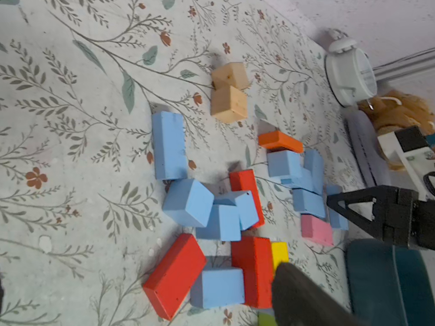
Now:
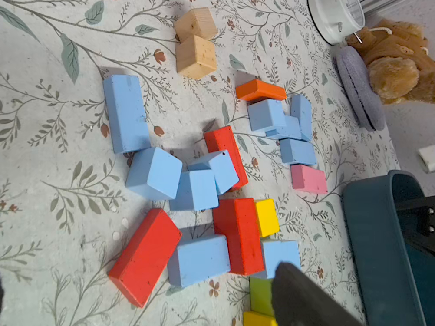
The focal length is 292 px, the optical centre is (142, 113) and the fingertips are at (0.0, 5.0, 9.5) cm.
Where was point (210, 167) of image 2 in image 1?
[235, 204]
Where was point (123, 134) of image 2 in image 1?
[166, 163]
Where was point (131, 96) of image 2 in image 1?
[175, 131]
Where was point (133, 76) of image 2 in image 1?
[177, 113]
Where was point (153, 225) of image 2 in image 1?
[184, 247]
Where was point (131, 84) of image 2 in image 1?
[176, 120]
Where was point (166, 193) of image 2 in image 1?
[199, 221]
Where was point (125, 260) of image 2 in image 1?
[159, 275]
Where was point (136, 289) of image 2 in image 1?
[166, 303]
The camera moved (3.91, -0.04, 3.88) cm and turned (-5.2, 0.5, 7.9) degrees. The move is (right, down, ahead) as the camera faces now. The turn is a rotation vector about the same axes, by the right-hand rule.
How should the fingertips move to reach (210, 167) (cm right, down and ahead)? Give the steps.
Same point in image 1: (235, 204)
Lens distortion: small
Without the rotation = (235, 204) rotated by (5.2, -0.5, -7.9) degrees = (240, 163)
Shift in x = 240 - 210 = 30 px
Pixels from centre = 240 - 142 = 98 px
Depth = (focal length * move right - pixels from centre * move ahead) / shift = (292 * 3.91 - 98 * 3.88) / 30 = (1141.72 - 380.24) / 30 = 761.48 / 30 = 25.4 cm
Right of the camera ≈ 5.9 cm
Down from the camera ≈ 4.4 cm
Offset = (right, down, depth) - fingertips = (5.9, 4.4, 25.4) - (0.0, 5.0, 9.5) = (5.9, -0.6, 15.9) cm
Between the fingers? no
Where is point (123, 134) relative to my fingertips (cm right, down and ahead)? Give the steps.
Same point in image 1: (166, 163)
Lens distortion: small
Without the rotation = (166, 163) rotated by (5.2, -0.5, -7.9) degrees = (168, 133)
Shift in x = 168 - 123 = 45 px
Pixels from centre = 168 - 142 = 26 px
Depth = (focal length * move right - pixels from centre * move ahead) / shift = (292 * 3.91 - 26 * 3.88) / 45 = (1141.72 - 100.88) / 45 = 1040.84 / 45 = 23.1 cm
Right of the camera = (x - centre x) * depth / focal length = (123 - 142) * 23.1 / 292 = -1.5 cm
Down from the camera = (y - centre y) * depth / focal length = (134 - 113) * 23.1 / 292 = 1.7 cm
Offset = (right, down, depth) - fingertips = (-1.5, 1.7, 23.1) - (0.0, 5.0, 9.5) = (-1.5, -3.3, 13.6) cm
Between the fingers? no
